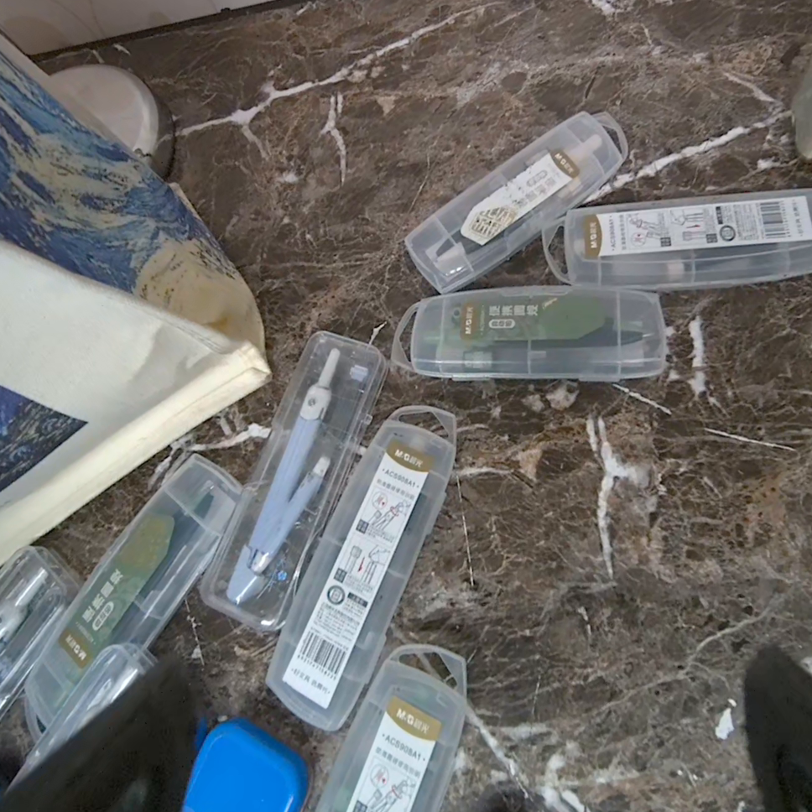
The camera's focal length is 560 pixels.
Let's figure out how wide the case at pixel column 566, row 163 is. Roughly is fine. Approx. 44 millimeters.
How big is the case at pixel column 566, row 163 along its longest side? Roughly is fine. Approx. 138 millimeters.
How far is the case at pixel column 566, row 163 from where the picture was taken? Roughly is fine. Approx. 312 millimeters.
